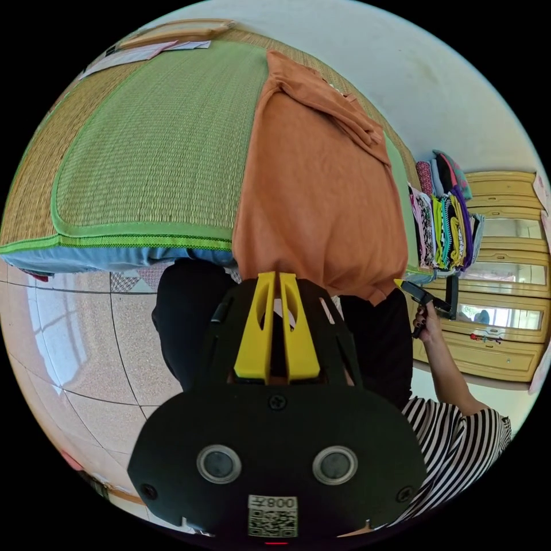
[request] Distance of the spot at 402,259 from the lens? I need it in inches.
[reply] 20.7
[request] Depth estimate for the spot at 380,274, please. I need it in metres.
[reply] 0.466
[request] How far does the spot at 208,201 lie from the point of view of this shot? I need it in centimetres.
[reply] 20.5
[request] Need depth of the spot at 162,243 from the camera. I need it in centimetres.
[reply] 17.6
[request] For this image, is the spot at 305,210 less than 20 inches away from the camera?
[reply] yes
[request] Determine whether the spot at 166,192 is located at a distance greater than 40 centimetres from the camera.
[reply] no
